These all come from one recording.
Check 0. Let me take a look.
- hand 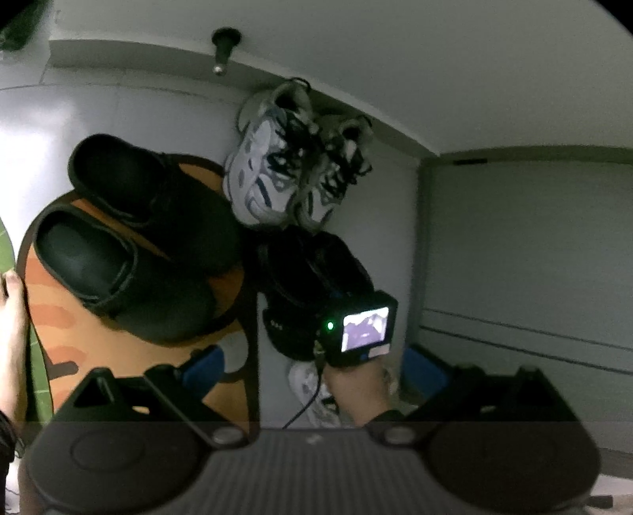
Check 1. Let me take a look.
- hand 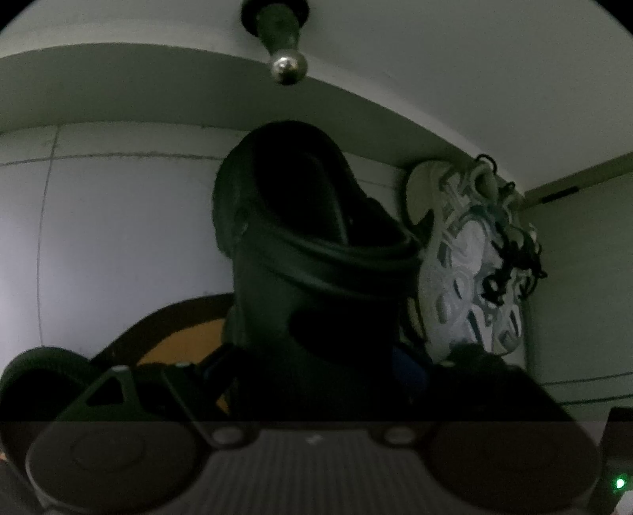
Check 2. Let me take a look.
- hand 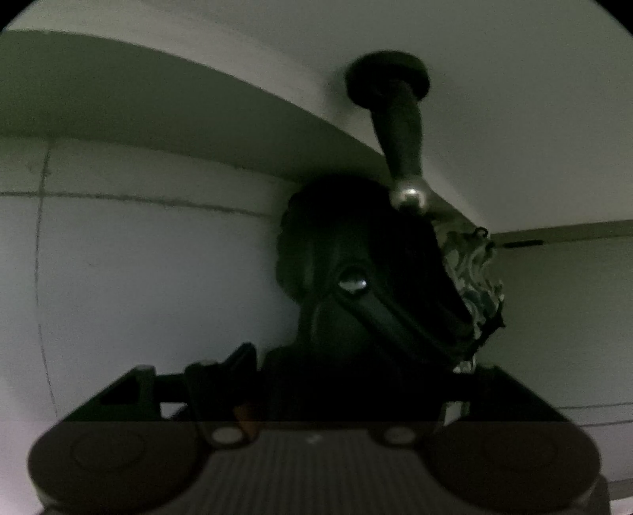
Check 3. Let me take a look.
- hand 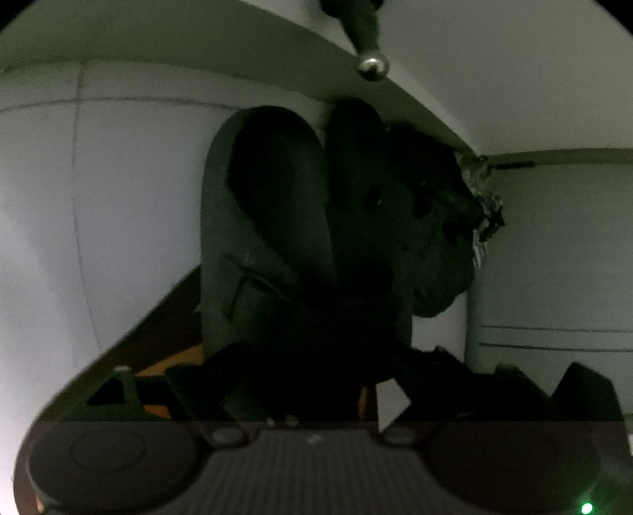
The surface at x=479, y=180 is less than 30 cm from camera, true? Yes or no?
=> no
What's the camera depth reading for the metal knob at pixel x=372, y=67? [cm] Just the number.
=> 12
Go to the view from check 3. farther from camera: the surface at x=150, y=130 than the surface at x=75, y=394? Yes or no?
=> yes
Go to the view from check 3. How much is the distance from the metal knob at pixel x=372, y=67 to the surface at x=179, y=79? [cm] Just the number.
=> 12
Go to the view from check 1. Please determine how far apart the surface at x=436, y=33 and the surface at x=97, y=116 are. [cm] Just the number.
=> 27
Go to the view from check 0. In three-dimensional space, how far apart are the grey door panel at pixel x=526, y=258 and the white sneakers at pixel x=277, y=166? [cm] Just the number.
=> 60
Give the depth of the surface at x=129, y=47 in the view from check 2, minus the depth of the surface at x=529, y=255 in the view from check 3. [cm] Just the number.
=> -53
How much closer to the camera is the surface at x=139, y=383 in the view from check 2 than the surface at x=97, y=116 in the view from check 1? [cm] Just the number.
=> 8
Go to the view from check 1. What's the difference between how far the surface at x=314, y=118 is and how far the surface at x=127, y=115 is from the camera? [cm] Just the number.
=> 6
